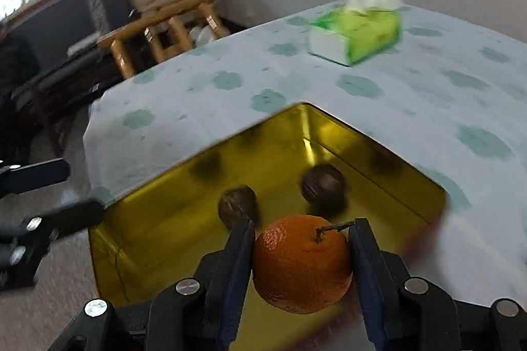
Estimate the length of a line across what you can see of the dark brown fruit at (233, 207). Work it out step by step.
Actual size ≈ 3.5 cm
Edge pixels: (218, 209), (258, 204)
Apparent size = √((258 − 218)² + (209 − 204)²) = 40 px
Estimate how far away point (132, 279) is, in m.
0.22
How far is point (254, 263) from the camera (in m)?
0.11
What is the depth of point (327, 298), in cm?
10.4
